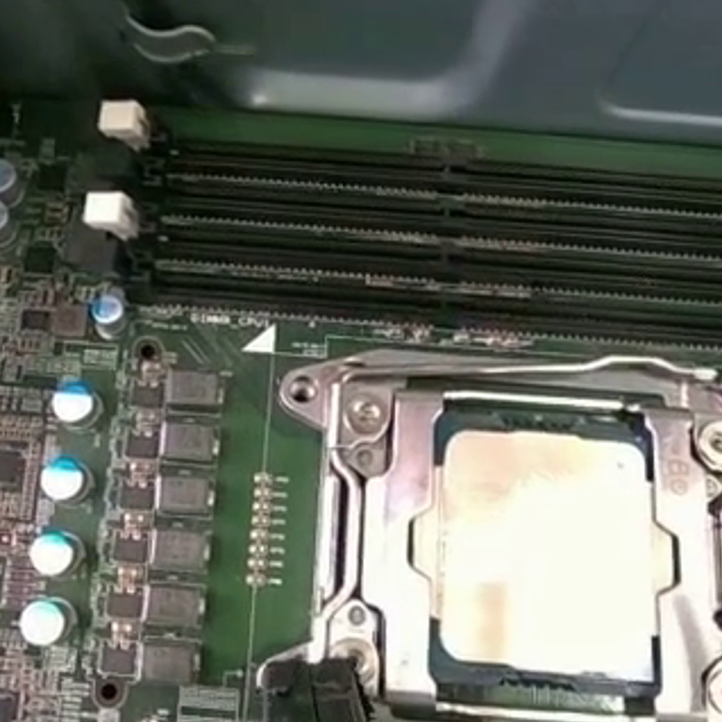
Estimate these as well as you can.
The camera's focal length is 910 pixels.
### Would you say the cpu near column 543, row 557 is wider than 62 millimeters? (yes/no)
no

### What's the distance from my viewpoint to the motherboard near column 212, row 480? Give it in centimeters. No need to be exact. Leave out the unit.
18

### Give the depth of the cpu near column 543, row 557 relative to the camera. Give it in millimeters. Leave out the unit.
166

